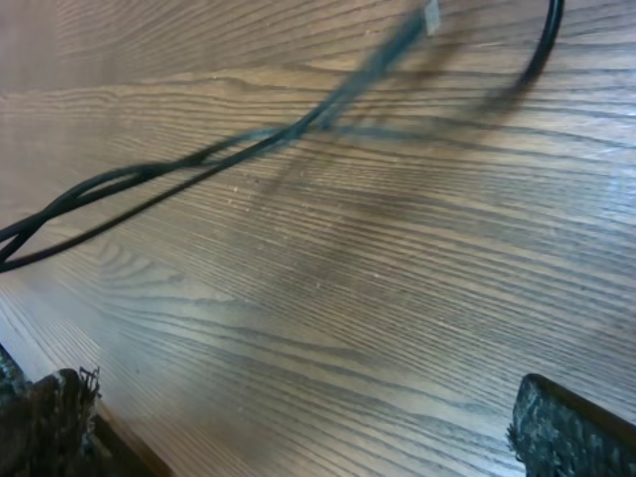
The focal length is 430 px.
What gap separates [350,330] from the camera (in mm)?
252

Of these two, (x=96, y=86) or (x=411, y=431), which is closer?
(x=411, y=431)

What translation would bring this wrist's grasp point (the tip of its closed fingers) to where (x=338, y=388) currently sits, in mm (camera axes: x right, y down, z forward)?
(15, 56, 164)

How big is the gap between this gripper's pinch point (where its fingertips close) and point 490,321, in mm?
133

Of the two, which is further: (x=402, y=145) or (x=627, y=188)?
(x=402, y=145)

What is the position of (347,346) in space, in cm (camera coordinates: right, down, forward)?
(1.7, 6.3, 25.3)

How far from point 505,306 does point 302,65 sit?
0.596 feet

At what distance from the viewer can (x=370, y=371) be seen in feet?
0.801

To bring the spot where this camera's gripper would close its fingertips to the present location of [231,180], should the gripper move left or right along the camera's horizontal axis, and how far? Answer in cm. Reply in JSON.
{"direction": "left", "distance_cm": 6.1}

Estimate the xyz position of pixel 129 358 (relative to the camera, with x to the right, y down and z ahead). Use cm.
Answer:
(-19.3, 12.3, 43.3)

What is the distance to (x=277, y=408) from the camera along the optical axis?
29.4 cm

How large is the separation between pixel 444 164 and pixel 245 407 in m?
0.224

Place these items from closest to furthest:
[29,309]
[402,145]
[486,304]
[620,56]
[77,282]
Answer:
[620,56] → [486,304] → [402,145] → [77,282] → [29,309]

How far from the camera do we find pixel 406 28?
22.0 cm

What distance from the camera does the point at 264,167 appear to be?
0.292 metres

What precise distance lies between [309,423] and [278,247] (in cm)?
11.5

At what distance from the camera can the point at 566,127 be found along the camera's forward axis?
6.95 inches

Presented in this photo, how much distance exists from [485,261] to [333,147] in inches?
4.25

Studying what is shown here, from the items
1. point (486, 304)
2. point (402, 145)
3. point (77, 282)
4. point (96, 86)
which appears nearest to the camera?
point (486, 304)

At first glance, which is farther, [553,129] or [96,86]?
[96,86]

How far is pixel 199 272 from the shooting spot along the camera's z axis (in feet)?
1.137

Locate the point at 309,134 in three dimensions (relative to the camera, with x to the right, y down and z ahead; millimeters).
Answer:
(-5, -64, 265)

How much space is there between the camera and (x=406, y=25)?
22.0cm

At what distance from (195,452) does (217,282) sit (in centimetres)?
15.4

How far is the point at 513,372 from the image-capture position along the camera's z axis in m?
0.194

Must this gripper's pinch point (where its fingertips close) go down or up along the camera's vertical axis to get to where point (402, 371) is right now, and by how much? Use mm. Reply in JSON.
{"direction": "down", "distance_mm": 37}
